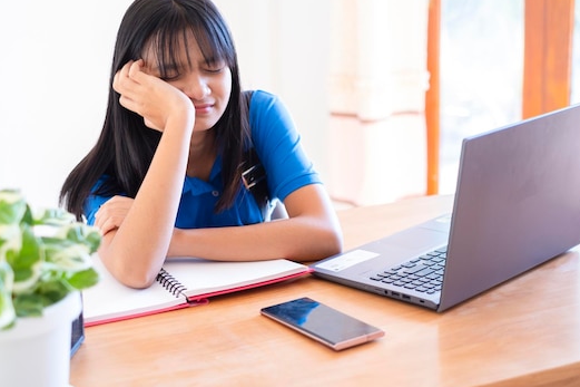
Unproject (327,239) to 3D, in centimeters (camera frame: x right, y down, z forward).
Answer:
(7, 8, 133)

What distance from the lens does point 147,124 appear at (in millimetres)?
1421

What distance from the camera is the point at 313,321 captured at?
1024mm

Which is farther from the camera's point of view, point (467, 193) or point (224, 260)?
point (224, 260)

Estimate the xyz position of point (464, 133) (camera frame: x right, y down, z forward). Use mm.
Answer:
(654, -225, 2881)

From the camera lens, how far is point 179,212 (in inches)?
61.2

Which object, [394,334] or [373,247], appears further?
[373,247]

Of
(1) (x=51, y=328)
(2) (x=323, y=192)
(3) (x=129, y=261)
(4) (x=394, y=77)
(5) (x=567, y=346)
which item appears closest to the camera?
(1) (x=51, y=328)

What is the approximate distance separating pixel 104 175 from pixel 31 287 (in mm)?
908

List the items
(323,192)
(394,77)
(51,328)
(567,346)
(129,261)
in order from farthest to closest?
(394,77) → (323,192) → (129,261) → (567,346) → (51,328)

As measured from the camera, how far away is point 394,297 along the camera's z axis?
112cm

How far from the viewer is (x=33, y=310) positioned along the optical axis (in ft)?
2.08

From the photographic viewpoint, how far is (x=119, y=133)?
1.52 metres

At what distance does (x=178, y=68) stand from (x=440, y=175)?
178 centimetres

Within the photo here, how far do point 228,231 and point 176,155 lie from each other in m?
0.16

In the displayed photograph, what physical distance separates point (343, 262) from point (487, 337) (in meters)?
0.33

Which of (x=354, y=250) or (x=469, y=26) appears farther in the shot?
(x=469, y=26)

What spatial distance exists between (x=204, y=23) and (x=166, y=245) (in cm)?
43

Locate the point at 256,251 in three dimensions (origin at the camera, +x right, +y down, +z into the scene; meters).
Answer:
(-0.06, 0.10, 1.30)

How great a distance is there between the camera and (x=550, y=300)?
110 centimetres

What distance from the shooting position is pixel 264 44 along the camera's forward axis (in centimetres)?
313

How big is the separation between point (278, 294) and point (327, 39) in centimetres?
199

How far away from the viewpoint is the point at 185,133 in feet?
4.29
